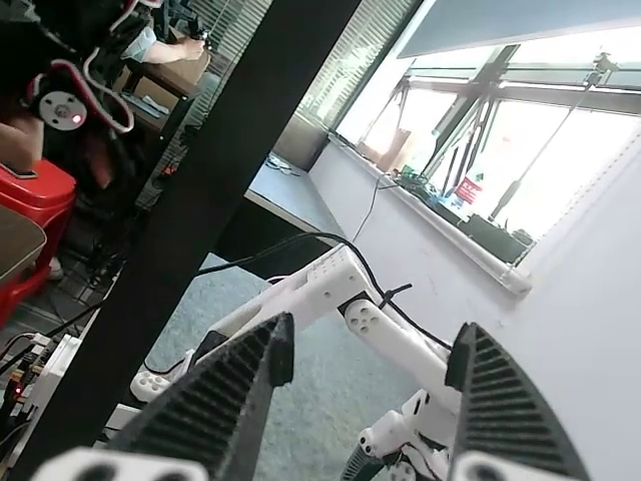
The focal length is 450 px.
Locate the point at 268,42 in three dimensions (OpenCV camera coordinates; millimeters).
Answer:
(-21, -67, 153)

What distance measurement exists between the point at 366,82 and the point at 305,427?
2330mm

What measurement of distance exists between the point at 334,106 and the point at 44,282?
1710 millimetres

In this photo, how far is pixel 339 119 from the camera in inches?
103.63

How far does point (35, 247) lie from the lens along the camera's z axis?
1.158ft

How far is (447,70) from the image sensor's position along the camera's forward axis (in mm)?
1868

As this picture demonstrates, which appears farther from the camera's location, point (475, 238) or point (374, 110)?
point (374, 110)

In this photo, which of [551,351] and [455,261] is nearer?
[551,351]

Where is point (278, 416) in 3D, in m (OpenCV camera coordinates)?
(-0.059, 0.204, 0.528)

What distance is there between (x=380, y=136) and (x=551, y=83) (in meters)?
0.987

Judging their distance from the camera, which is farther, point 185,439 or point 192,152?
point 192,152

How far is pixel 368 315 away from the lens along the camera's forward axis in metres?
0.310

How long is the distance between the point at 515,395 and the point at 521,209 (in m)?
1.031

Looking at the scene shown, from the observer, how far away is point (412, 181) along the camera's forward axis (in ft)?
5.197

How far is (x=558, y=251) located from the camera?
0.793 m

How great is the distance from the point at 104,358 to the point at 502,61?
160.6 cm

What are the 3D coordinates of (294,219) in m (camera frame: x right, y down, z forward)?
(-0.116, -0.072, 1.492)

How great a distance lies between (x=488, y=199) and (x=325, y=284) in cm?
96.8

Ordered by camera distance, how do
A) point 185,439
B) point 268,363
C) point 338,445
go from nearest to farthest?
1. point 185,439
2. point 268,363
3. point 338,445

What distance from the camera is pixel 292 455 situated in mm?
484

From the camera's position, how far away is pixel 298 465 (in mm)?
477

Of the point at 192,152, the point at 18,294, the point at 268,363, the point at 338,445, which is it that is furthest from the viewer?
the point at 18,294

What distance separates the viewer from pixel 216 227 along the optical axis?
0.171 m
